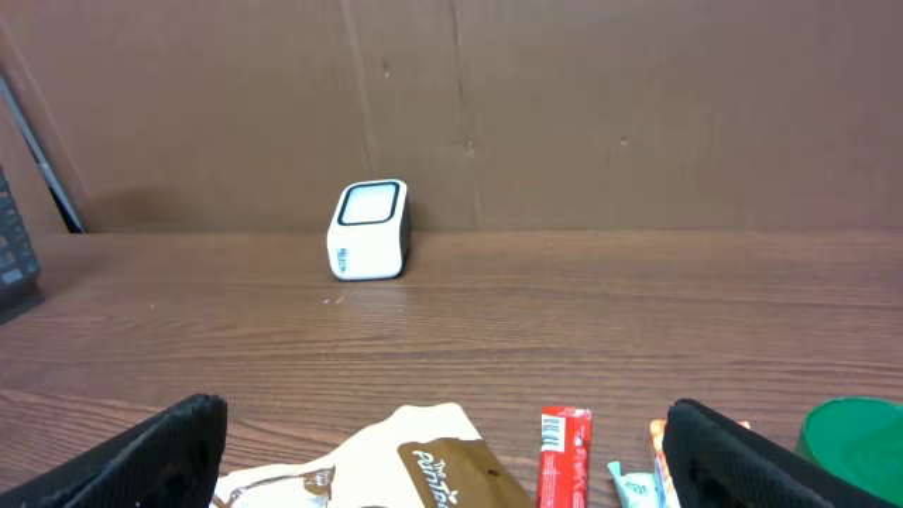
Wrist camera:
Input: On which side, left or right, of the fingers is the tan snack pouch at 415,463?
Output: The tan snack pouch at 415,463? left.
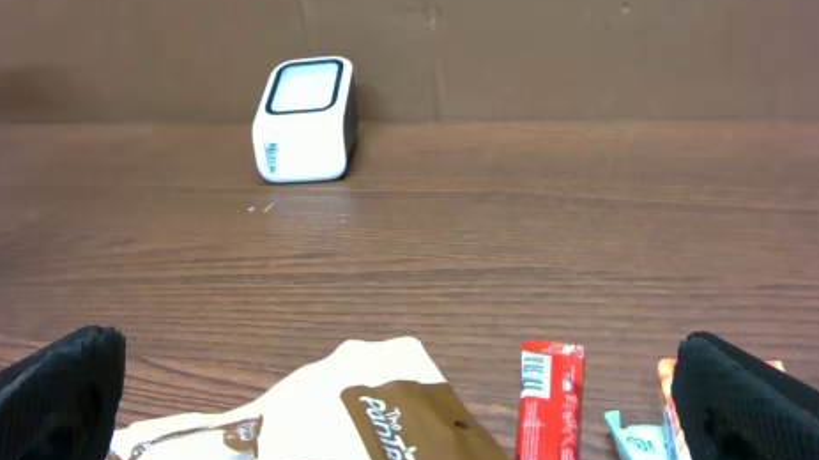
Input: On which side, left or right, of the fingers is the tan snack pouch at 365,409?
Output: The tan snack pouch at 365,409? left.
